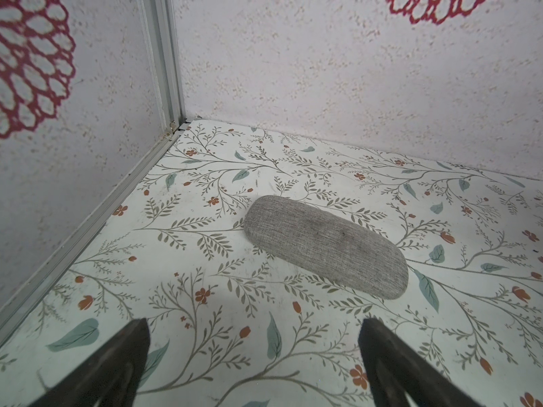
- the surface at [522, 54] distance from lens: 13.1in
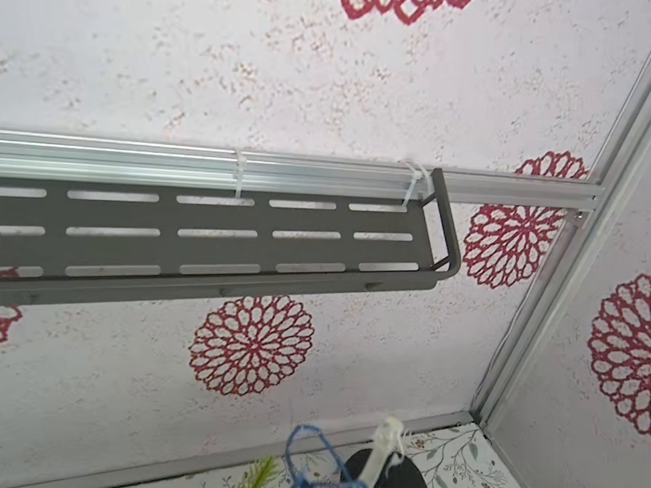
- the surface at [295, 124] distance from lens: 17.5in
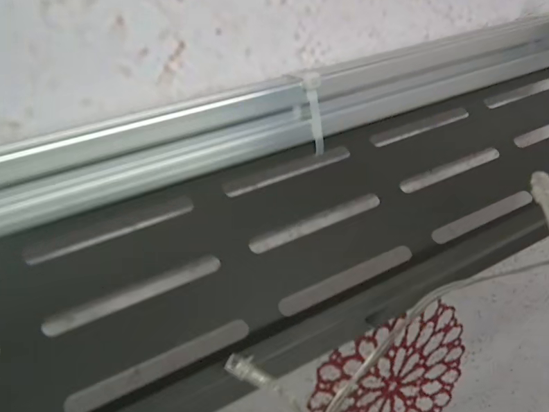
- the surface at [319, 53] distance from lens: 10.3in
